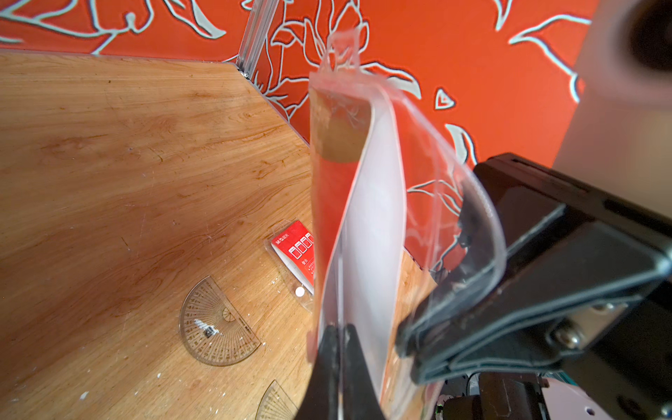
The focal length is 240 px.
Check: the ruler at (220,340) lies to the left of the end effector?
yes
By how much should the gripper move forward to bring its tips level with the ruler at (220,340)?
10.3 centimetres more.
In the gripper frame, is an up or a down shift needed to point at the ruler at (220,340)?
It's down in the gripper's frame.
